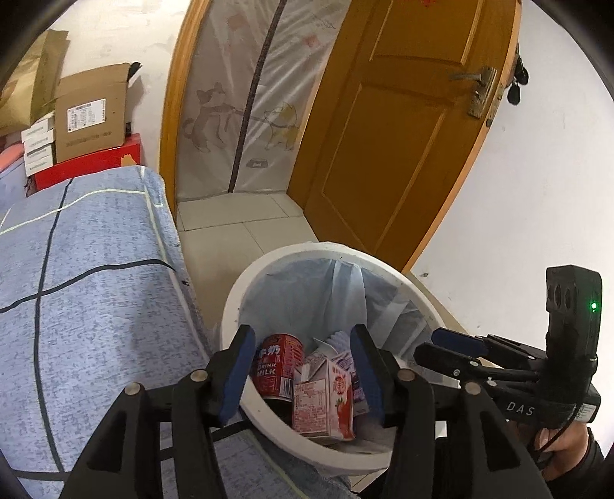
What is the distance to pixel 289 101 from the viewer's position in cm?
109.4

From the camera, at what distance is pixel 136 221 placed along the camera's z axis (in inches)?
9.00

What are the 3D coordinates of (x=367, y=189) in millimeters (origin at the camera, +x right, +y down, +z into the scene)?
(247, -309, 871)

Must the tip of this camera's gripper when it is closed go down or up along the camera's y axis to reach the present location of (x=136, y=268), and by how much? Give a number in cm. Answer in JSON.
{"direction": "up", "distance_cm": 3.5}

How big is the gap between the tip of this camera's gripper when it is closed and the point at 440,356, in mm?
105

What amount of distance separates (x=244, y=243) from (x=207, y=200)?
431 mm

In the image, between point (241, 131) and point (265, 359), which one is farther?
point (241, 131)

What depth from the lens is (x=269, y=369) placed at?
21.2 cm

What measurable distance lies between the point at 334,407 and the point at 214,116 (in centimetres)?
126.7

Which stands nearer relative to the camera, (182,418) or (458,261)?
(182,418)

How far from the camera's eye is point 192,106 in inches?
33.07

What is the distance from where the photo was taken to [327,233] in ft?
3.839

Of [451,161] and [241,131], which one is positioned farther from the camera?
[241,131]

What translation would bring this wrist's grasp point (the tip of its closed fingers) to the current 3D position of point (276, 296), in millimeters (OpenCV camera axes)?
(-31, -4, 131)

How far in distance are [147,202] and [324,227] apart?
98.5cm

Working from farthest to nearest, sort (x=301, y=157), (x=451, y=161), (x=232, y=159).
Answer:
(x=301, y=157) → (x=232, y=159) → (x=451, y=161)

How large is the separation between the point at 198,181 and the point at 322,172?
697 millimetres

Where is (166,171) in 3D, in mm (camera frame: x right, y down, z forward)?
(-553, -390, 771)

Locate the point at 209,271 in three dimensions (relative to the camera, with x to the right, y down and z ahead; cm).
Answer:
(-38.4, 1.2, 90.2)

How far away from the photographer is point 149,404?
6.1 cm

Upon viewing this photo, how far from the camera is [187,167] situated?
3.523 feet

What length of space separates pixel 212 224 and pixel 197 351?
3.520ft

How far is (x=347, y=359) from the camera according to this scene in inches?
9.70

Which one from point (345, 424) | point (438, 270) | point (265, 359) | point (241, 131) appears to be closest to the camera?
point (345, 424)

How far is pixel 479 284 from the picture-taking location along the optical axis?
84.8cm

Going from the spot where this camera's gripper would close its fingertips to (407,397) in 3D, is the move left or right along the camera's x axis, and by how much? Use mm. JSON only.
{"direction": "right", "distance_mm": 34}

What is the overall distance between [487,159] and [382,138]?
484 millimetres
